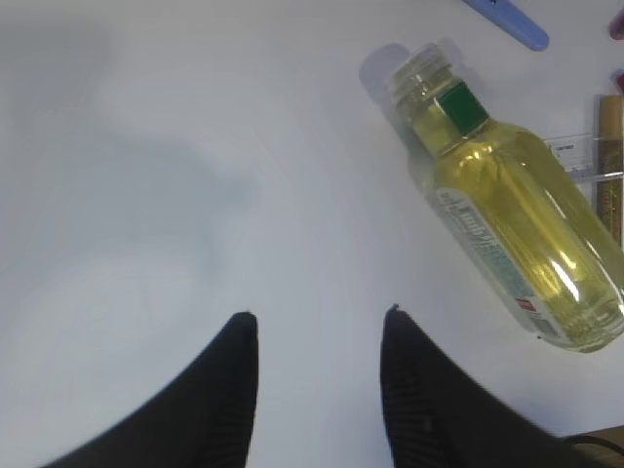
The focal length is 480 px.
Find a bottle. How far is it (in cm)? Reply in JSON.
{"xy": [507, 215], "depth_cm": 27.4}
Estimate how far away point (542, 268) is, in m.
0.273
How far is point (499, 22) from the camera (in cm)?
33.9
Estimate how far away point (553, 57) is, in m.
0.345
